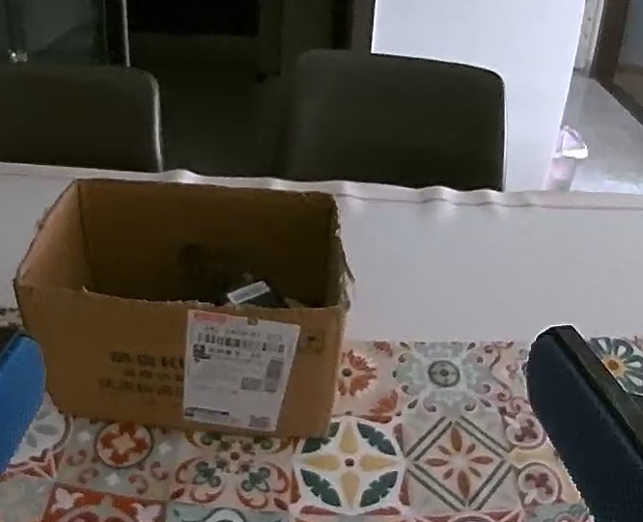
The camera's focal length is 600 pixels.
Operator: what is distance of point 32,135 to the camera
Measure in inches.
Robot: 32.7 in
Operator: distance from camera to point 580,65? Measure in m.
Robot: 3.531 m
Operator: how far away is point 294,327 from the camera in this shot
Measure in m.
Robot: 0.397 m
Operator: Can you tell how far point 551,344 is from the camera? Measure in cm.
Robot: 10.9 cm
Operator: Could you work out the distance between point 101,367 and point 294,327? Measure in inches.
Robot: 6.1 in
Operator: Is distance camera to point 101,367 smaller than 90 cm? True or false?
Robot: true
